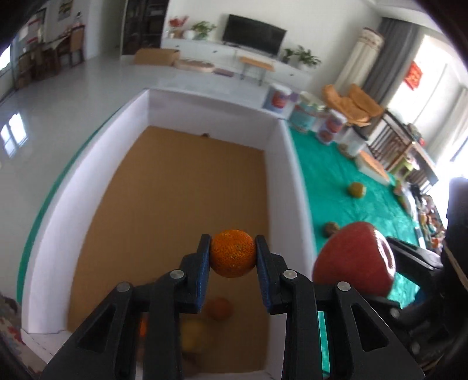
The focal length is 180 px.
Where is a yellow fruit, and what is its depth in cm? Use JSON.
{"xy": [356, 189], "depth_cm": 40.9}
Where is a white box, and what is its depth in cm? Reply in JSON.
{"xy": [281, 164], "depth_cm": 30.9}
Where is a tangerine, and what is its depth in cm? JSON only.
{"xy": [232, 253], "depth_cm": 10.5}
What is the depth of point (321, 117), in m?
0.516
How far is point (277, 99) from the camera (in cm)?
45.6
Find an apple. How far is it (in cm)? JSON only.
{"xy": [355, 259], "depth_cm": 9.0}
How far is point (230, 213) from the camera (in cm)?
30.0
